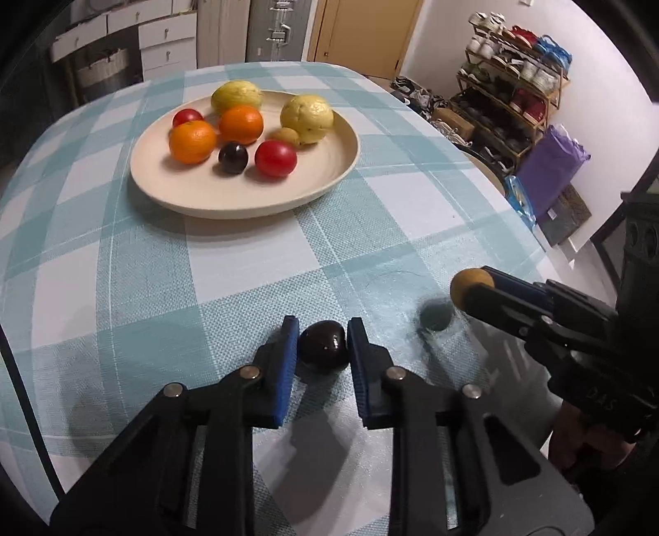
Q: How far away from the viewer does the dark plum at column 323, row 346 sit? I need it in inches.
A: approximately 4.8 in
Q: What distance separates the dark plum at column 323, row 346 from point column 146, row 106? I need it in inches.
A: approximately 18.1 in
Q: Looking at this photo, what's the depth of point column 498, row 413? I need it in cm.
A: approximately 5.1 cm
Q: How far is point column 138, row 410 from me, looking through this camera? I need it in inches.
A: approximately 4.1 in
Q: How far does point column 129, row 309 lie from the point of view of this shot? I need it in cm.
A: approximately 13.8 cm
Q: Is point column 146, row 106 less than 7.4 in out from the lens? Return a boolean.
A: false
